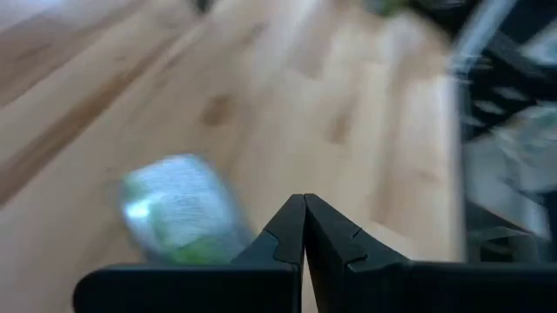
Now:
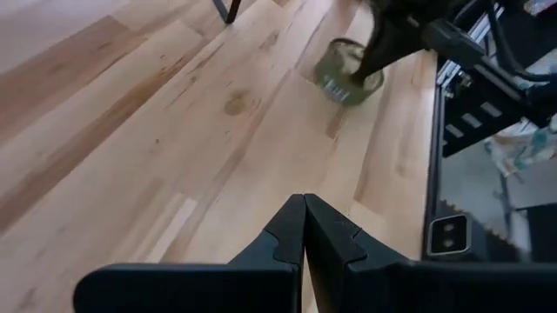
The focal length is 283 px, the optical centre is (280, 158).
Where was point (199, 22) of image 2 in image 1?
[167, 12]
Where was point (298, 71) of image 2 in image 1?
[292, 67]
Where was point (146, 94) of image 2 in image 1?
[98, 107]
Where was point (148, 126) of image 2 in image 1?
[100, 149]
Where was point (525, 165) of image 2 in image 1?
[537, 150]
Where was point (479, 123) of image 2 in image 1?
[501, 110]
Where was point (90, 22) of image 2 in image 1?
[19, 19]
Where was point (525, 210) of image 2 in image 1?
[541, 197]
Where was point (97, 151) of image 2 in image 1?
[26, 191]
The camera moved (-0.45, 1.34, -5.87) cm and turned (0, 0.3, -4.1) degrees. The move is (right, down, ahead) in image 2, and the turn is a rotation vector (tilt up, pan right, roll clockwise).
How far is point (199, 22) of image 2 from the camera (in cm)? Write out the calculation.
Same point in image 1: (167, 12)
Lens distortion: small
Without the rotation = (167, 12) rotated by (0, -0.3, 4.1) degrees = (176, 4)
Disparity in x = 176 - 199 = -23 px
Pixels from centre = 176 - 280 = -104 px
Depth = (focal length * move right - pixels from centre * move ahead) / disparity = (283 * (-0.45) - (-104) * (-5.87)) / (-23) = (-127.35 - 610.48) / (-23) = -737.83 / (-23) = 32.1 cm
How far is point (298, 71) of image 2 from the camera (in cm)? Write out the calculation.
Same point in image 1: (292, 67)
Lens distortion: small
Without the rotation = (292, 67) rotated by (0, -0.3, 4.1) degrees = (297, 68)
Disparity in y = 68 - 71 = -3 px, too small to triangulate
Depth by eye ≈ 35.5 cm
